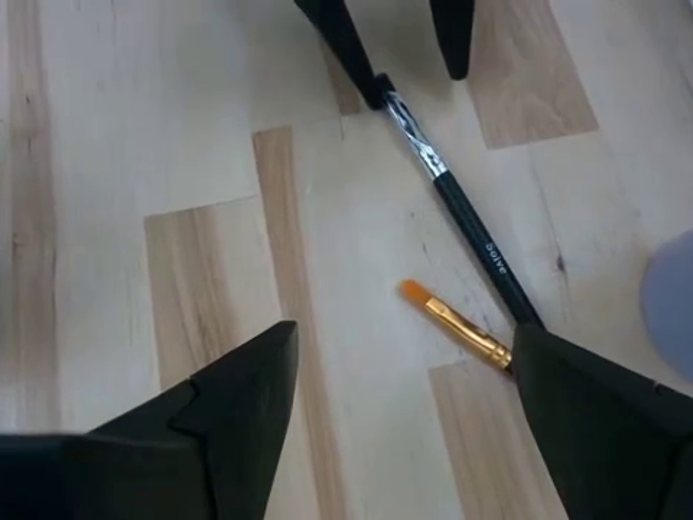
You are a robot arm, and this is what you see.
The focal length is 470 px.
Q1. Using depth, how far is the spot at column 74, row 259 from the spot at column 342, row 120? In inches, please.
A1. The distance is about 4.3 inches.

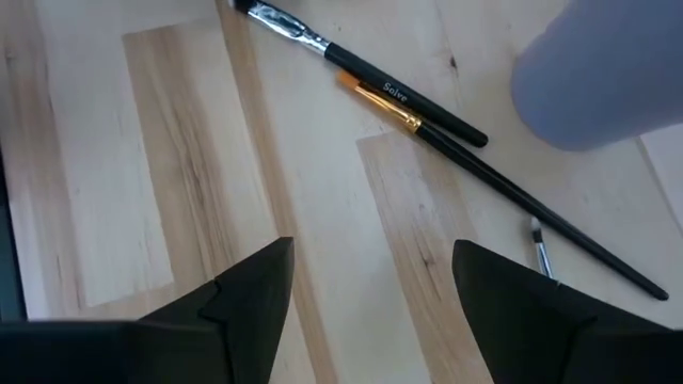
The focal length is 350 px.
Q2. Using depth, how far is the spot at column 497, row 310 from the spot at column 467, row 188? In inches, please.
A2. The distance is about 3.2 inches.

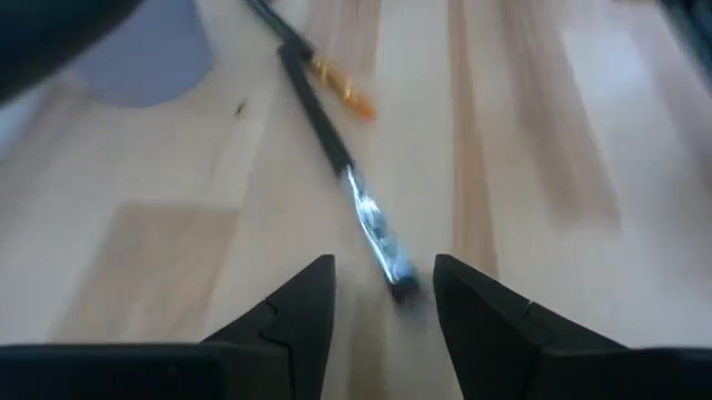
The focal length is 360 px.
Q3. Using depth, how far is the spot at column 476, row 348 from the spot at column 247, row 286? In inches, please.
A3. The distance is about 3.0 inches.

